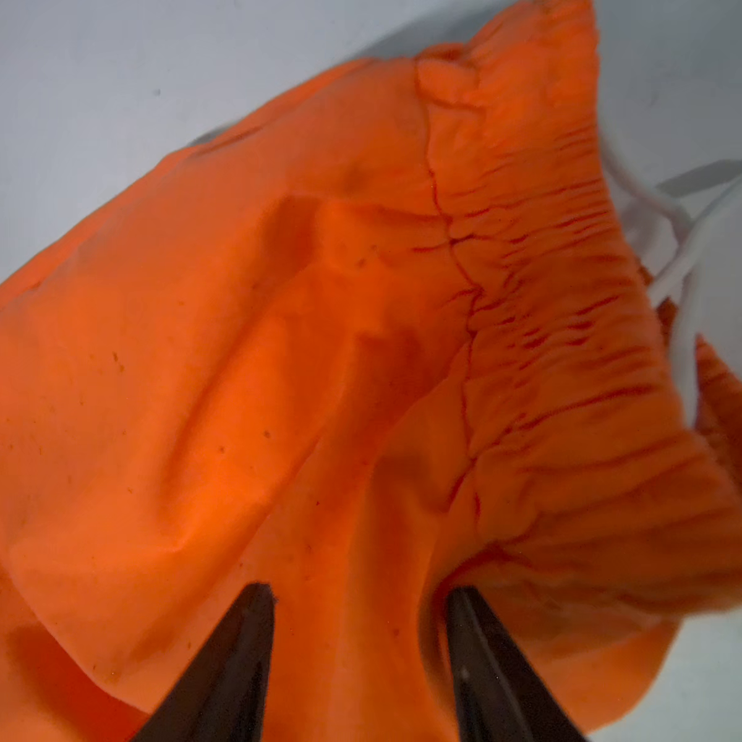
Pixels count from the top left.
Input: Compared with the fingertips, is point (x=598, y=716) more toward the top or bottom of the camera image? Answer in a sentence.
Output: Point (x=598, y=716) is nearer the bottom of the camera image than the fingertips.
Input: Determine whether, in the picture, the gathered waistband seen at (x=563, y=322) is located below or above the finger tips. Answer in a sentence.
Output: In the picture, the gathered waistband seen at (x=563, y=322) is above the finger tips.
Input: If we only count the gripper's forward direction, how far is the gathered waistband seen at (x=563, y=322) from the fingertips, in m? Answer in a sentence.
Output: Counting only the direction the gripper points, the gathered waistband seen at (x=563, y=322) is ahead of the jaw tips by 0.039 m.
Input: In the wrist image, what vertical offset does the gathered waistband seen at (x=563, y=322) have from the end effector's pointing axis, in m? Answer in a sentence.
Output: In the end effector frame, the vertical misalignment between the approach axis and the gathered waistband seen at (x=563, y=322) is 0.050 m up.
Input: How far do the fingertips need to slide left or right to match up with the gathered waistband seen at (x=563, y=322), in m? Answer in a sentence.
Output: The lateral shift required before the jaws line up with the gathered waistband seen at (x=563, y=322) is 0.053 m to the right.
